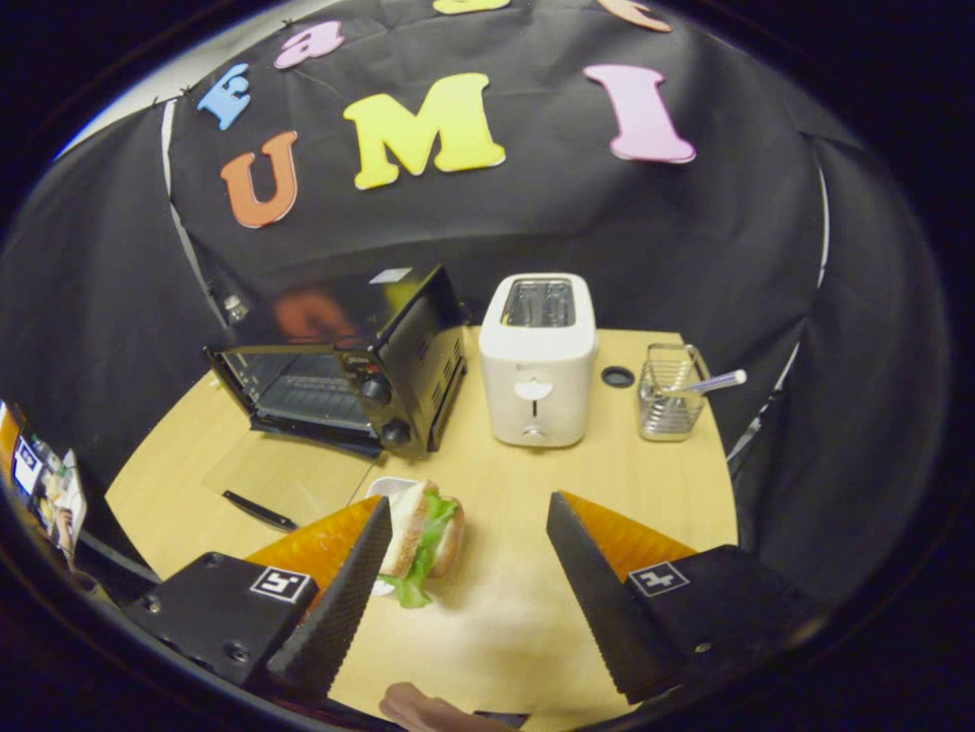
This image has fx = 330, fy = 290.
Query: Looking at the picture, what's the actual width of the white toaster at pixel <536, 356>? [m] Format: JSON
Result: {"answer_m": 0.118}
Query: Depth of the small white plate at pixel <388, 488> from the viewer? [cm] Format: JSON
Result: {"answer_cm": 34.8}
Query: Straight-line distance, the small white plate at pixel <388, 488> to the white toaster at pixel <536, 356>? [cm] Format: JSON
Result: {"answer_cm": 23.2}
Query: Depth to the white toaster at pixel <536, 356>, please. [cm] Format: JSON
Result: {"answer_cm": 31.8}
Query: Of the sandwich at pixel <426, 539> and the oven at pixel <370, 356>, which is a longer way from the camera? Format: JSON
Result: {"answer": "oven"}
